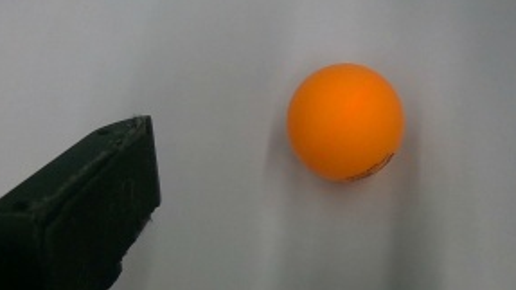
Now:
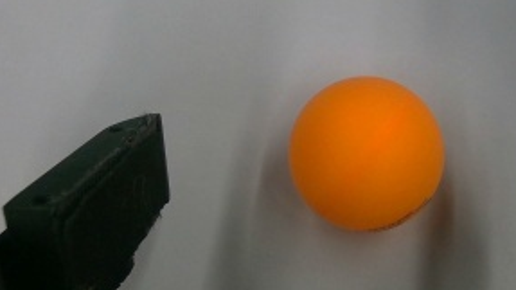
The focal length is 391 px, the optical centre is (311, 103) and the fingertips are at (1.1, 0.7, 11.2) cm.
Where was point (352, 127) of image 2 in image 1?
[329, 102]
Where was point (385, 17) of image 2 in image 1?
[367, 13]
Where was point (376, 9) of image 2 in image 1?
[360, 7]
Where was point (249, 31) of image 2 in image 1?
[255, 30]
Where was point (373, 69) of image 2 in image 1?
[355, 57]
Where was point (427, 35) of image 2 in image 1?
[401, 28]
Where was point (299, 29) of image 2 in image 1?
[296, 27]
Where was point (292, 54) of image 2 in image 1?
[290, 48]
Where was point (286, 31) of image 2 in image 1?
[286, 29]
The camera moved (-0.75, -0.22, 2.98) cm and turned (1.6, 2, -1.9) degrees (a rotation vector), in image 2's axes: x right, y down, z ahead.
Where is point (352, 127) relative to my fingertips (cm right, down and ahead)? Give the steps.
In image 1: (329, 102)
Lens distortion: small
Without the rotation = (329, 102) rotated by (-1.6, -2, 1.9) degrees = (315, 113)
Disparity in x = 315 - 352 = -37 px
Pixels from centre = 315 - 311 = 4 px
Depth = (focal length · move right - pixels from centre · move ahead) / disparity = (391 · (-0.75) - 4 · 2.98) / (-37) = (-293.25 - 11.92) / (-37) = -305.17 / (-37) = 8.2 cm
Right of the camera = (x - centre x) · depth / focal length = (352 - 311) · 8.2 / 391 = 0.9 cm
Down from the camera = (y - centre y) · depth / focal length = (127 - 103) · 8.2 / 391 = 0.5 cm
From the fingertips = (right, down, depth) - fingertips = (0.9, 0.5, 8.2) - (1.1, 0.7, 11.2) = (-0.2, -0.2, -3.0) cm
Would closing now pinch that exact spot? maybe
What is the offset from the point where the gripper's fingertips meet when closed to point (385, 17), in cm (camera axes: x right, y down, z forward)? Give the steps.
In image 1: (367, 13)
Lens distortion: small
Without the rotation = (367, 13) rotated by (-1.6, -2, 1.9) degrees = (356, 26)
Disparity in x = 356 - 385 = -29 px
Pixels from centre = 356 - 311 = 45 px
Depth = (focal length · move right - pixels from centre · move ahead) / disparity = (391 · (-0.75) - 45 · 2.98) / (-29) = (-293.25 - 134.1) / (-29) = -427.35 / (-29) = 14.7 cm
Right of the camera = (x - centre x) · depth / focal length = (385 - 311) · 14.7 / 391 = 2.8 cm
Down from the camera = (y - centre y) · depth / focal length = (17 - 103) · 14.7 / 391 = -3.2 cm
From the fingertips = (right, down, depth) - fingertips = (2.8, -3.2, 14.7) - (1.1, 0.7, 11.2) = (1.7, -3.9, 3.5) cm
Would closing now pinch that exact spot? no
